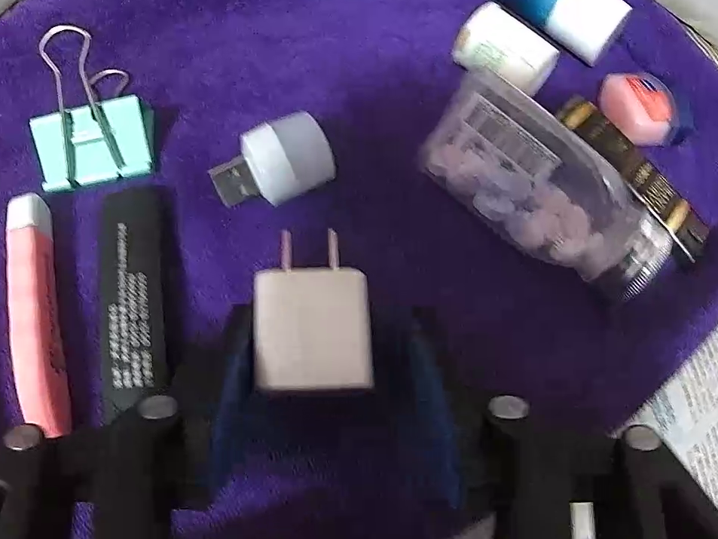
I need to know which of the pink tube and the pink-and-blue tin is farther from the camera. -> the pink-and-blue tin
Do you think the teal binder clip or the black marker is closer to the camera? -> the black marker
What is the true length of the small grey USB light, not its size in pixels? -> 1.4 inches
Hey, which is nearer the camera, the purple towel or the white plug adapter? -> the white plug adapter
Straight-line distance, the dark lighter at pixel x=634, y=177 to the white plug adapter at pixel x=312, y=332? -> 5.1 inches
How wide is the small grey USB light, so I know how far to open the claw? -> 0.9 inches
